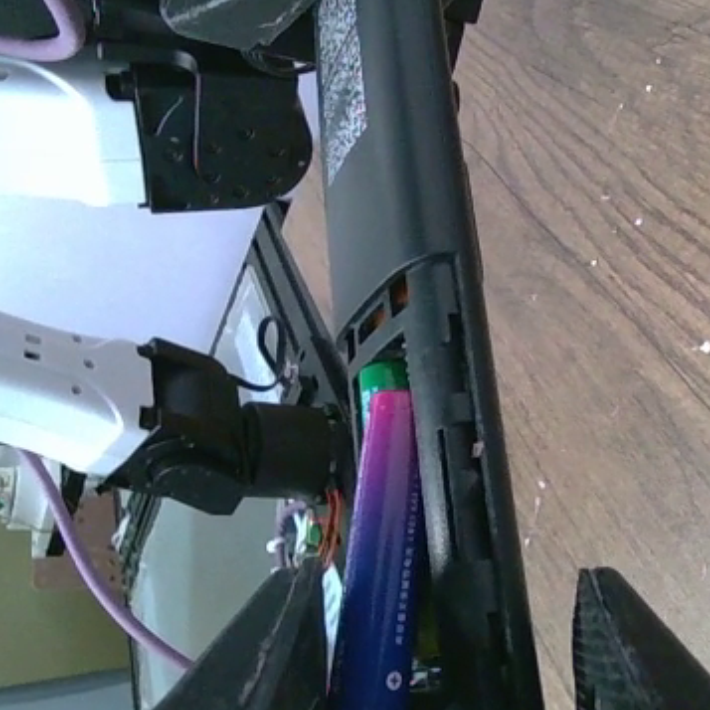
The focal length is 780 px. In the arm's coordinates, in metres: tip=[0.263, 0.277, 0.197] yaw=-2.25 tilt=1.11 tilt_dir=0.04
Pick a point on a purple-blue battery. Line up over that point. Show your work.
Purple-blue battery: pixel (368, 687)
Going straight down, the gripper lands at: (482, 614)
Offset right in the image: about -0.009 m
Offset up in the image: about -0.008 m
Image right, in the arm's axes = (cos(yaw), sin(yaw)) = (cos(-2.25), sin(-2.25)) = (-0.628, -0.778)
Image up, in the arm's axes = (-sin(yaw), cos(yaw)) = (0.778, -0.628)
Move = offset right * image right + offset up * image up = -0.009 * (-0.628, -0.778) + (-0.008) * (0.778, -0.628) = (-0.001, 0.012) m
Goal = tip + move = (0.263, 0.277) + (-0.001, 0.012) = (0.262, 0.289) m
Length of the move = sqrt((-0.001)^2 + 0.012^2) = 0.012 m
Already lined up (within 0.02 m)? 0.012 < 0.02, so yes
